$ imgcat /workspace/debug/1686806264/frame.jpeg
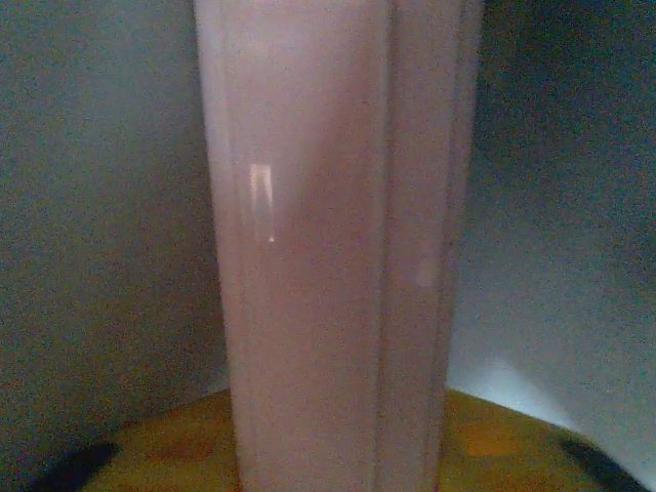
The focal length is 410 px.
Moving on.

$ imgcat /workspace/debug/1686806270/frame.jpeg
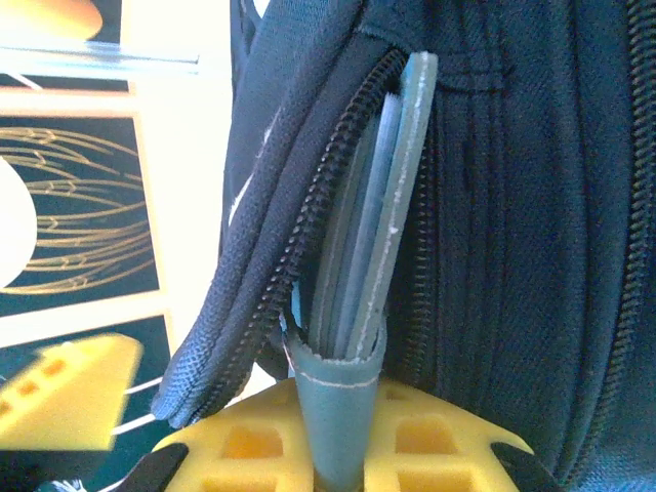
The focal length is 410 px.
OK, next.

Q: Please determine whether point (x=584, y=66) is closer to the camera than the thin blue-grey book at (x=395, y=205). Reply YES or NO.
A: NO
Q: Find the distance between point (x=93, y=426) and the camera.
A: 18.6 centimeters
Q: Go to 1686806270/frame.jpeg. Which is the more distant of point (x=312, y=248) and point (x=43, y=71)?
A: point (x=43, y=71)
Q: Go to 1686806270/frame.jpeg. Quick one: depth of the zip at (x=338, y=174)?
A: 6.7 centimeters
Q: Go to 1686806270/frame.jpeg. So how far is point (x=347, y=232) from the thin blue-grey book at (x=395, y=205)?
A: 0.9 centimeters
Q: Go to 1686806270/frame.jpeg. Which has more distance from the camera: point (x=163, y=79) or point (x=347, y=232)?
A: point (x=163, y=79)
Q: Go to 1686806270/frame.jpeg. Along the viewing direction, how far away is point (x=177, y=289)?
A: 71.0 centimeters
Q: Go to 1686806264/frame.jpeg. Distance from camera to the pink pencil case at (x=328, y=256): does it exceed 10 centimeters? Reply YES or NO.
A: NO
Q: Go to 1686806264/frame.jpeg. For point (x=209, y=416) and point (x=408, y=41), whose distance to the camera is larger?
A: point (x=209, y=416)
